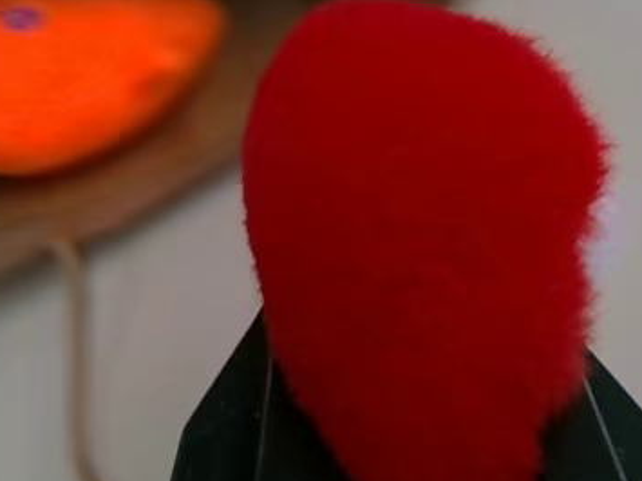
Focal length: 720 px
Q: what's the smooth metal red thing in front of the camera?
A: it's fuzzy, not smooth metal
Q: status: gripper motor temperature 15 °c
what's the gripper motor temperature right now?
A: the gripper motor is at 15 °c.
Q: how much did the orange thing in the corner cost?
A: i can't tell its price from a photo.
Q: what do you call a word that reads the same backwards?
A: a palindrome
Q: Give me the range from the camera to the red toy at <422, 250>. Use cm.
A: 5.9cm
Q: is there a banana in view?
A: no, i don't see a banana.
